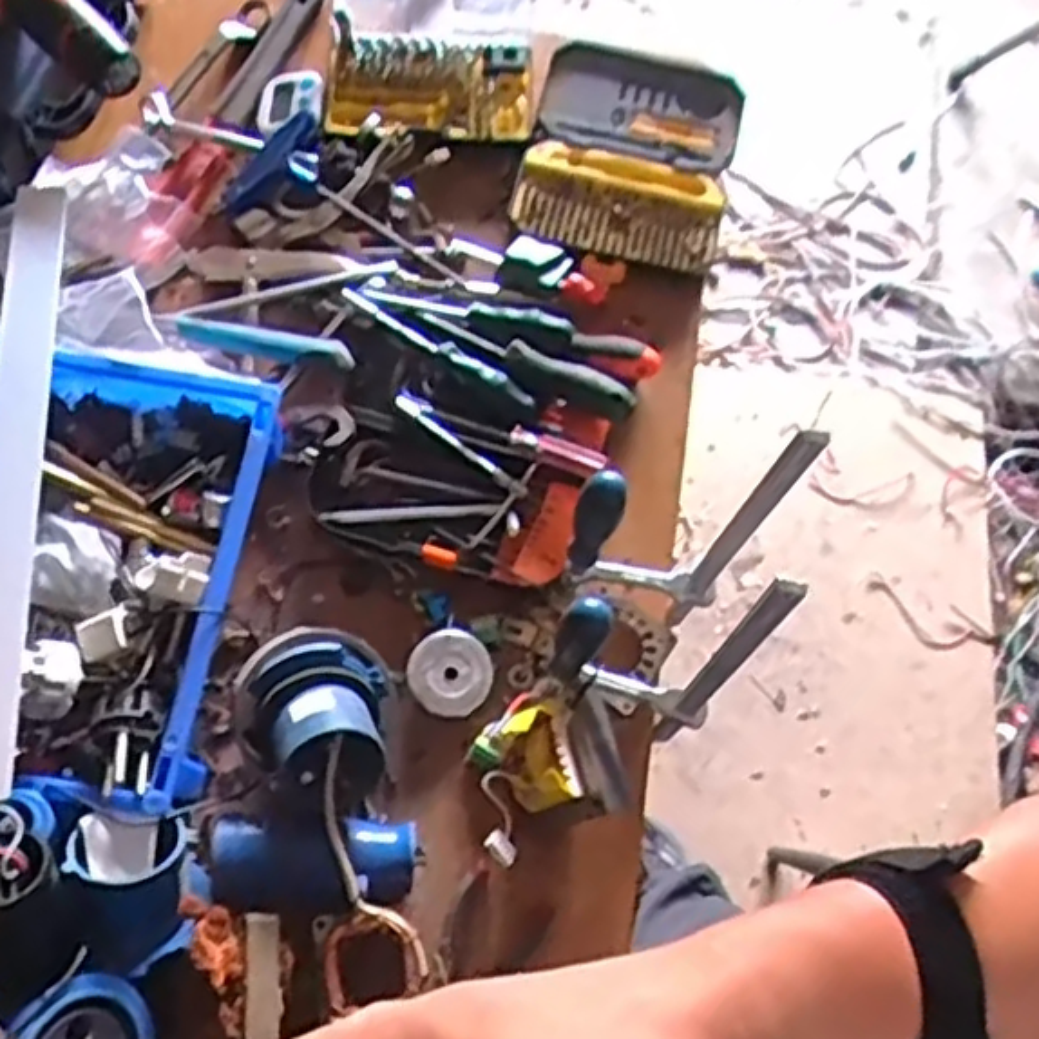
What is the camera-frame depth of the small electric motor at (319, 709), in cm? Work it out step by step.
Edge pixels: (307, 627), (307, 789)
Real size parallel to the image plane ≈ 11.3 cm
Apparent size = 789 - 627 = 162 px
Focal length ≈ 1030 px
Depth = focal length × real size / apparent size = 1030 × 11.3 / 162 = 71.8 cm
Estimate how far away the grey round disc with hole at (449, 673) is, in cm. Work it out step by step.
Edge pixels: (450, 627), (451, 720)
Real size parallel to the image plane ≈ 6.9 cm
Apparent size = √((451 - 450)² + (720 - 627)²) = 93 px
Depth = focal length × real size / apparent size = 1030 × 6.9 / 93 = 76.4 cm
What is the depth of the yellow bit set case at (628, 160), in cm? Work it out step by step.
Edge pixels: (521, 162), (724, 207)
Real size parallel to the image plane ≈ 19.2 cm
Apparent size = √((724 - 521)² + (207 - 162)²) = 208 px
Depth = focal length × real size / apparent size = 1030 × 19.2 / 208 = 95.1 cm
